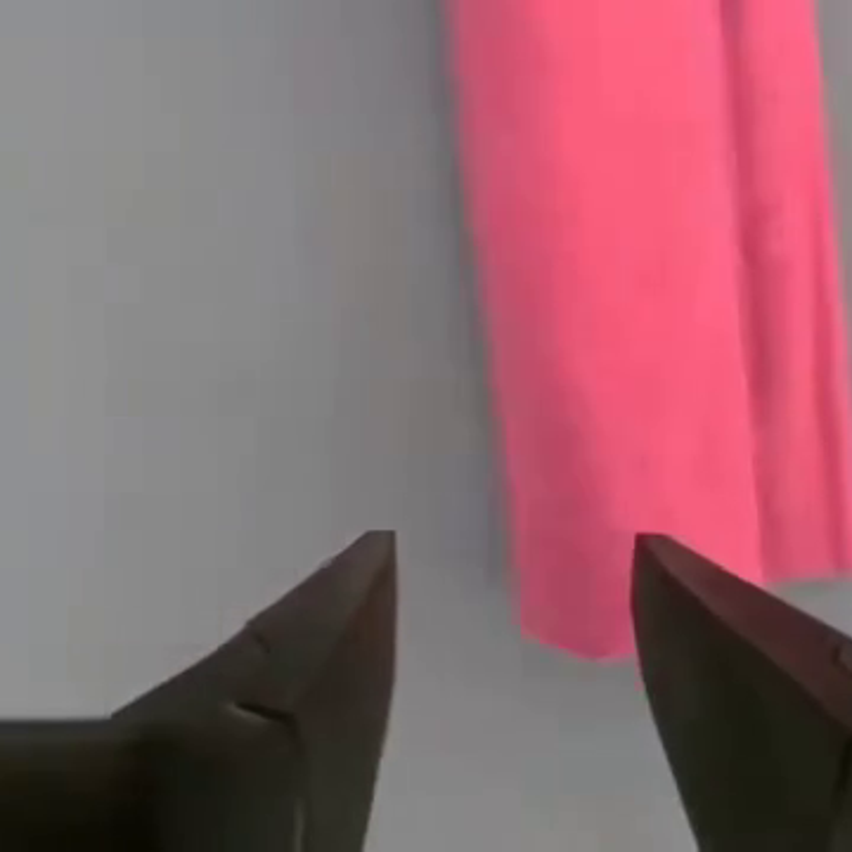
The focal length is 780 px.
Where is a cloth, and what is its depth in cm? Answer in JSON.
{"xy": [642, 102], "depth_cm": 12.4}
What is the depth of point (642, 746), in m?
0.156
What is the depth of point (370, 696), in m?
0.084
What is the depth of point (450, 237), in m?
0.147
